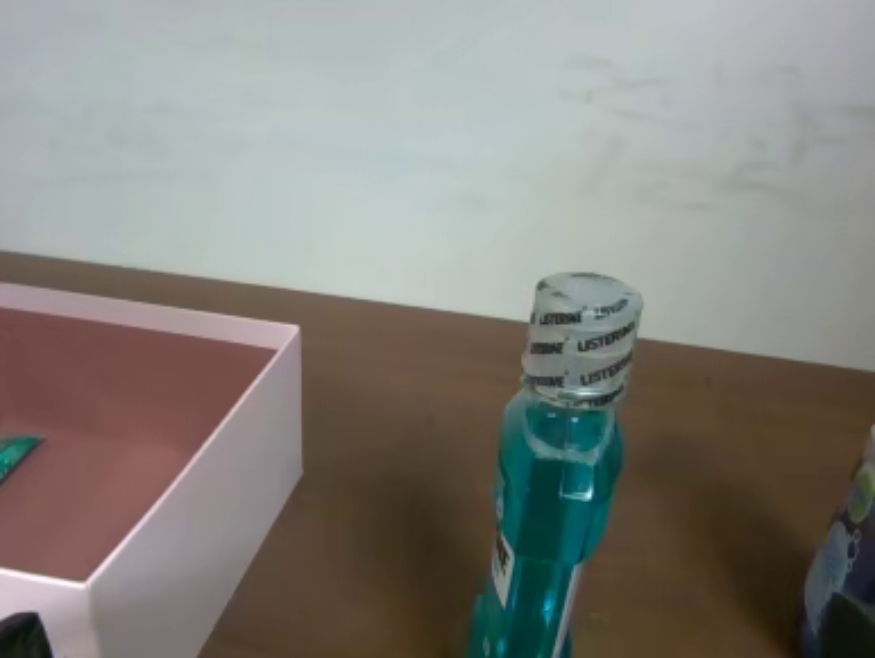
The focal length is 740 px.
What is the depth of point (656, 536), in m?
0.393
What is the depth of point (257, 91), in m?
0.586
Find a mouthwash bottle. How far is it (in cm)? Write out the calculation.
Position in the image: (561, 452)
Opposite edges: (494, 505), (606, 522)
Size in pixels = sqrt((606 - 494)^2 + (522 - 505)^2) = 113 px
Actual size ≈ 3.4 cm
Depth = focal length * actual size / size in pixels = 740 * 3.4 / 113 = 22.3 cm
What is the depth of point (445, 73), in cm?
55.0
